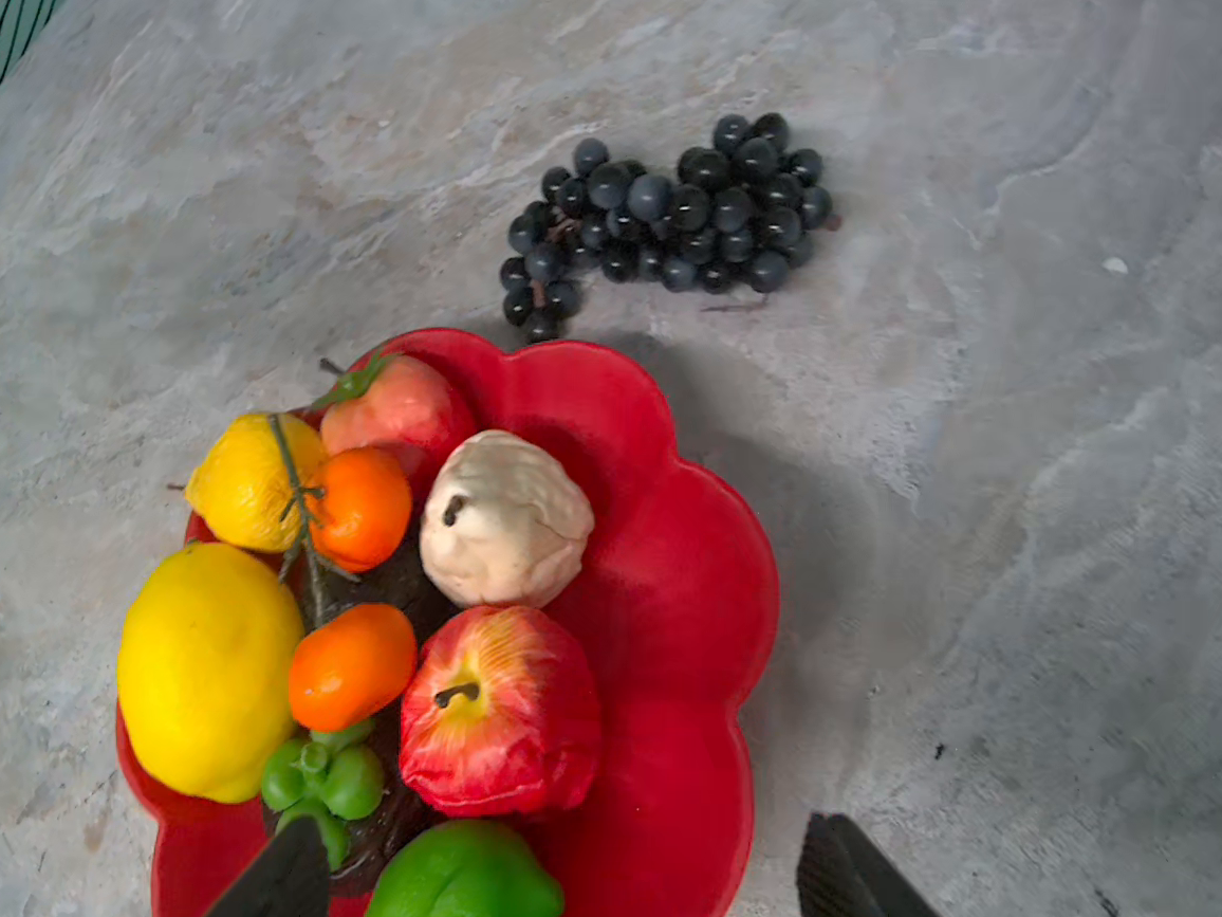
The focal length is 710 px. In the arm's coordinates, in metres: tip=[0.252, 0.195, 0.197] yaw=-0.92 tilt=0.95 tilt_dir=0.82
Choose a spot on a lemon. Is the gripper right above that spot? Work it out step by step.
Lemon: pixel (210, 626)
Going straight down, the gripper lands at: (663, 847)
Offset right in the picture ≈ -0.154 m
Offset up in the picture ≈ 0.065 m
Picture right, in the arm's axes = (cos(yaw), sin(yaw)) = (cos(-0.92), sin(-0.92)) = (0.606, -0.796)
Picture up, in the arm's axes = (-sin(yaw), cos(yaw)) = (0.796, 0.606)
Move = offset right × picture right + offset up × picture up = -0.154 × (0.606, -0.796) + 0.065 × (0.796, 0.606) = (-0.042, 0.162) m
Goal = tip + move = (0.252, 0.195) + (-0.042, 0.162) = (0.210, 0.357) m
Distance to move = √((-0.042)² + 0.162²) = 0.167 m
Lined up (within 0.02 m)? 0.167 ≥ 0.02, so no
